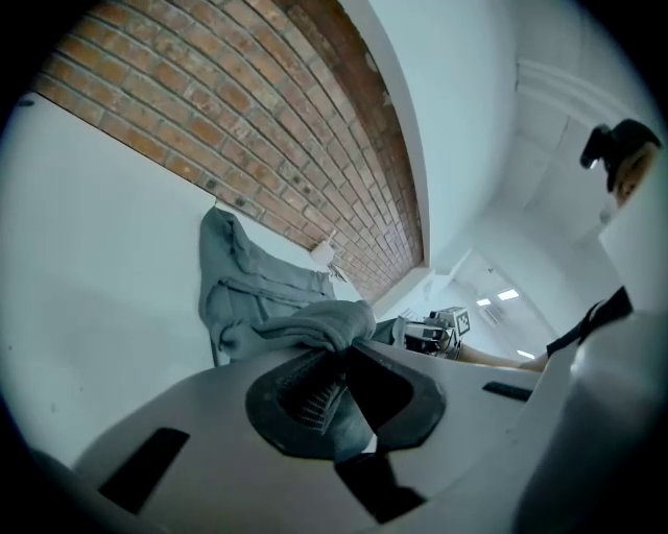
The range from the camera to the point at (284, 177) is 0.5 m.
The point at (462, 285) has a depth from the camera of 4.9 m.
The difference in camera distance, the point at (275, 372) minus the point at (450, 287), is -5.0 m.
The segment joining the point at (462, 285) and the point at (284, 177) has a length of 6.6 m.
